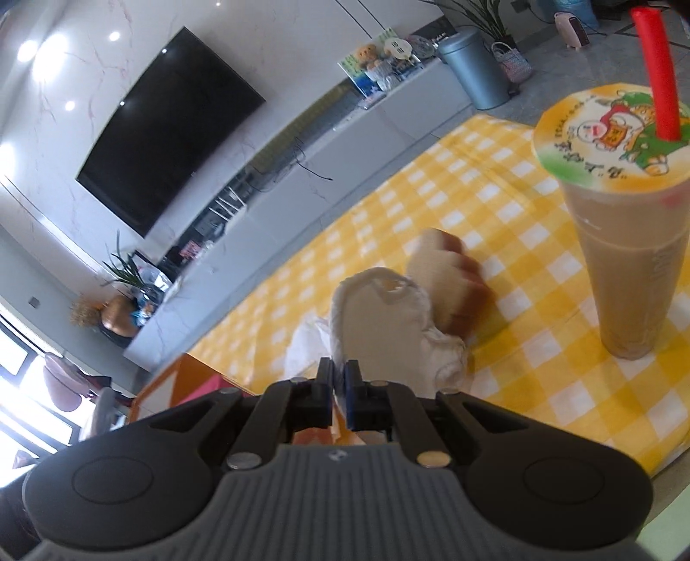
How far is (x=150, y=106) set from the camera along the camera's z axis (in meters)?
1.316

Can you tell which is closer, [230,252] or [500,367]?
[500,367]

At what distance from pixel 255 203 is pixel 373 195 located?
1.231 meters

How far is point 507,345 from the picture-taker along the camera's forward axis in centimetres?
24.9

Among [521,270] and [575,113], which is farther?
[521,270]

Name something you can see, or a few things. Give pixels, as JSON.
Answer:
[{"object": "white cloth bib", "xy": [380, 328]}, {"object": "brown-and-tan sponge", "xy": [453, 285]}, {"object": "tall milk tea cup", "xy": [625, 242]}]

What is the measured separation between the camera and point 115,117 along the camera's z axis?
4.256 ft

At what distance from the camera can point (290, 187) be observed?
159.7 cm

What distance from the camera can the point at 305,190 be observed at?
5.306 feet

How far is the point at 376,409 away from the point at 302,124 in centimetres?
182.6

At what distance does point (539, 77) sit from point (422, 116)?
26.67 inches

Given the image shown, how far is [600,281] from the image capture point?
0.432ft

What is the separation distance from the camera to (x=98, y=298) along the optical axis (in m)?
2.118

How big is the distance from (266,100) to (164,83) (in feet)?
1.908

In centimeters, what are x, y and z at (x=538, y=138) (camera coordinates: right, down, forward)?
(9.2, -7.1, 11.9)

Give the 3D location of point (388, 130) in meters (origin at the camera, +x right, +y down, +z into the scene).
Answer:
(0.240, -0.796, 1.464)

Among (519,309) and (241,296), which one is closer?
(519,309)

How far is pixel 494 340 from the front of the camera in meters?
0.260
